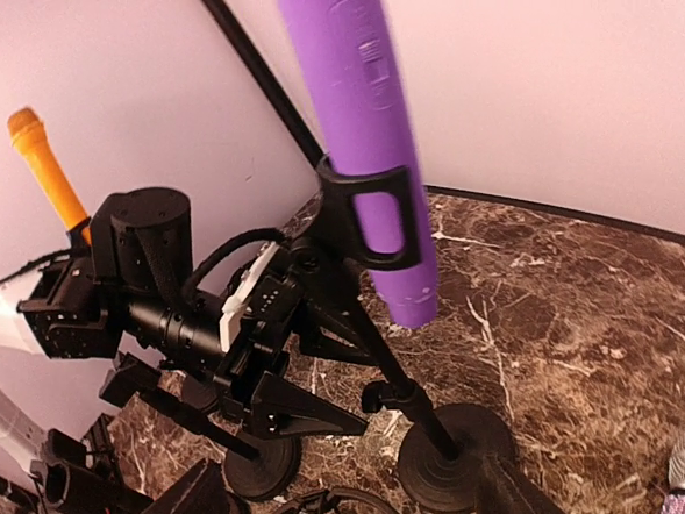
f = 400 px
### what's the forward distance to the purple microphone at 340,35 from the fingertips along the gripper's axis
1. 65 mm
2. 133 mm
1.

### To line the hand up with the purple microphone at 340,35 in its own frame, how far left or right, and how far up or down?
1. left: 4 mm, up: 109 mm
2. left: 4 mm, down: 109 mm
1.

